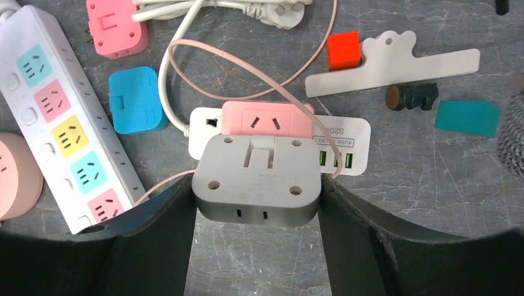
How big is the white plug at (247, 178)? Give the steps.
Actual span ≈ 6.3 cm
Endpoints: (193, 175), (320, 184)
Span in pixels = √((320 - 193)² + (184 - 175)²) = 127 px
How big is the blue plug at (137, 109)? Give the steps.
Actual span ≈ 6.6 cm
Endpoints: (129, 69), (142, 132)
Span in pixels = √((142 - 129)² + (132 - 69)²) = 64 px
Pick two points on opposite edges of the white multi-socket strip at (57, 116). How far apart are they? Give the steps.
Actual span ≈ 8.2 cm
Endpoints: (23, 134), (97, 97)
Span in pixels = √((97 - 23)² + (134 - 97)²) = 83 px
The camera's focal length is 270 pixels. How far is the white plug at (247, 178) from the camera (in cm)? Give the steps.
Depth = focal length × actual span / span in pixels = 270 × 6.3 / 127 = 13.4 cm
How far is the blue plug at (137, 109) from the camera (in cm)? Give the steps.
Depth = focal length × actual span / span in pixels = 270 × 6.6 / 64 = 27.8 cm
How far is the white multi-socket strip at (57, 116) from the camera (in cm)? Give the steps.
Depth = focal length × actual span / span in pixels = 270 × 8.2 / 83 = 26.7 cm
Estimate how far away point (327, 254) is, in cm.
12.4
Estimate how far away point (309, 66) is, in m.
0.26
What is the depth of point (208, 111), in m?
0.24
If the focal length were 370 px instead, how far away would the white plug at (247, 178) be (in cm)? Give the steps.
Depth = focal length × actual span / span in pixels = 370 × 6.3 / 127 = 18.4 cm
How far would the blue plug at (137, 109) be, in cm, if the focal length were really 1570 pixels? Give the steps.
Depth = focal length × actual span / span in pixels = 1570 × 6.6 / 64 = 161.9 cm
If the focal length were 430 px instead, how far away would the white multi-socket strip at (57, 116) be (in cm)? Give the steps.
Depth = focal length × actual span / span in pixels = 430 × 8.2 / 83 = 42.5 cm
